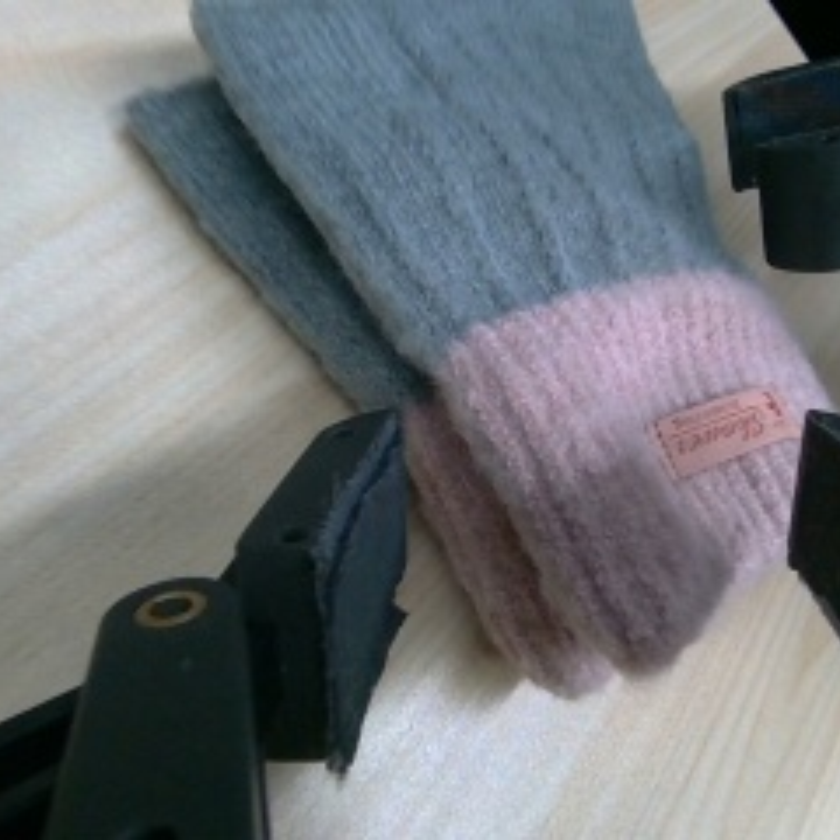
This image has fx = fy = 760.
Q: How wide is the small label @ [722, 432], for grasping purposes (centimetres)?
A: 1.1 centimetres.
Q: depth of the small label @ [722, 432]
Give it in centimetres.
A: 13.3 centimetres.
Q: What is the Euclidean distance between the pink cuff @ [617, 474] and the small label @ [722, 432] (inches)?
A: 0.9 inches.
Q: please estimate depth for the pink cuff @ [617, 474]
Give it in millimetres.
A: 121 millimetres.
